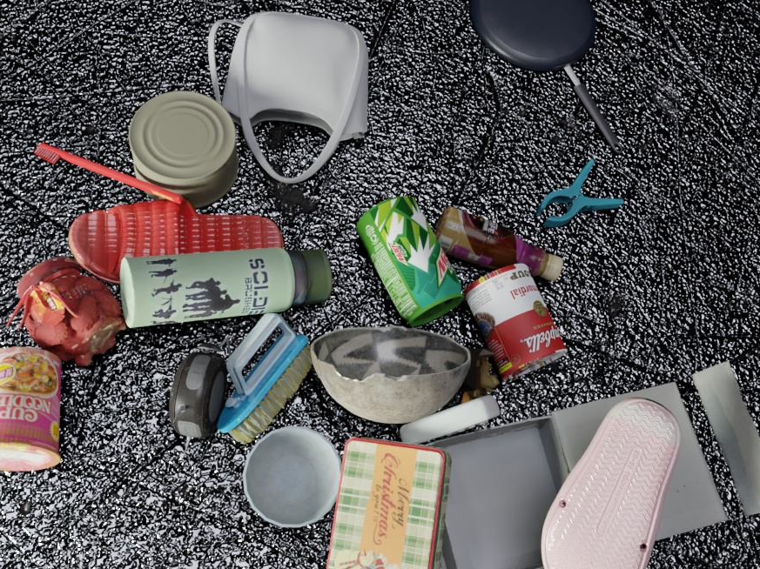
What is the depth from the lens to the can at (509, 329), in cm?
96.8
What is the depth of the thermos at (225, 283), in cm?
90.6
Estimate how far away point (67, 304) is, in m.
0.82
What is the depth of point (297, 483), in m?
0.85
